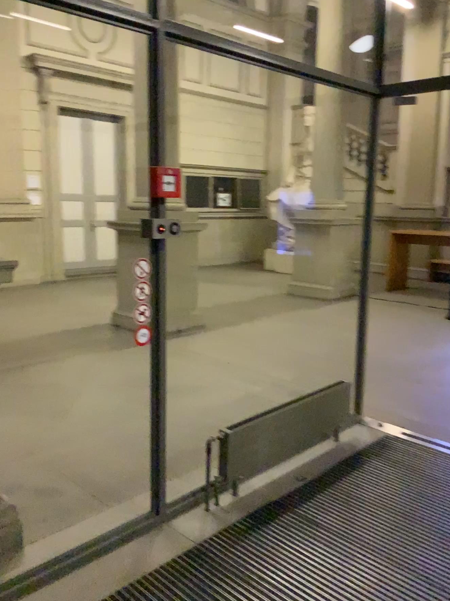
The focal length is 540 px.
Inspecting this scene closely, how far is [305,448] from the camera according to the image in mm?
3469

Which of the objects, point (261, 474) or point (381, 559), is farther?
point (261, 474)

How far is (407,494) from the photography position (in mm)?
3024

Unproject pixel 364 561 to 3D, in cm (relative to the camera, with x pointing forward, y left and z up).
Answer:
(246, -62, -116)

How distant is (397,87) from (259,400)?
262cm

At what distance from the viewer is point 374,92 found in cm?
357

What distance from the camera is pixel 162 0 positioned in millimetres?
2331

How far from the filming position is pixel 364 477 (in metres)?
3.21

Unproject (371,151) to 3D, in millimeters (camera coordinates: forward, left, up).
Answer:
(3698, -1010, 1022)

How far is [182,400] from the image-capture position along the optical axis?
14.2 ft

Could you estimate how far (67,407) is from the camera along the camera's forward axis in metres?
4.15

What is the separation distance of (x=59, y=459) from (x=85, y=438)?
0.33 metres

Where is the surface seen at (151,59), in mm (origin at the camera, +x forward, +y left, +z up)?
(2357, 322, 1058)

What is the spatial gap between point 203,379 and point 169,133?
108 inches

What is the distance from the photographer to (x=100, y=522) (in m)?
2.65

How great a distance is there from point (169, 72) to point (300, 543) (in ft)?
7.37

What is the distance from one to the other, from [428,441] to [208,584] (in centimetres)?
204

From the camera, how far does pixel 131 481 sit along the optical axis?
3080 mm

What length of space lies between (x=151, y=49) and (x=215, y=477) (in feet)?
6.87
